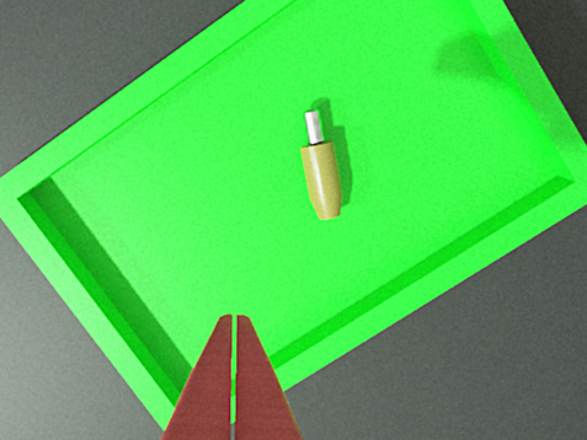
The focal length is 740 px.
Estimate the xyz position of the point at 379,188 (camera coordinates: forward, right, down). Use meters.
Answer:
(0.245, 0.028, -0.010)

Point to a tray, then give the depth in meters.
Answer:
(234, 178), 0.243 meters

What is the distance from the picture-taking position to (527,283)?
25.7 centimetres

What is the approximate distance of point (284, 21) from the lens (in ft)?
0.768

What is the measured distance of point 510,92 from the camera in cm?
24.1

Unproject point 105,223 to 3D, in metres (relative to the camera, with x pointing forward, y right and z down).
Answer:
(0.243, -0.063, 0.001)

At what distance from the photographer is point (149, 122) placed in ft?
0.780

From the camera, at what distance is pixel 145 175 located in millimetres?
241

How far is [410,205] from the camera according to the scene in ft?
0.811

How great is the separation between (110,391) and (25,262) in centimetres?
5.5

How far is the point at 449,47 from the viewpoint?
0.782 ft

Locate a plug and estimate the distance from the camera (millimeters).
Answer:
(321,168), 233 millimeters

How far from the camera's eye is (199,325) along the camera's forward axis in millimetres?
251
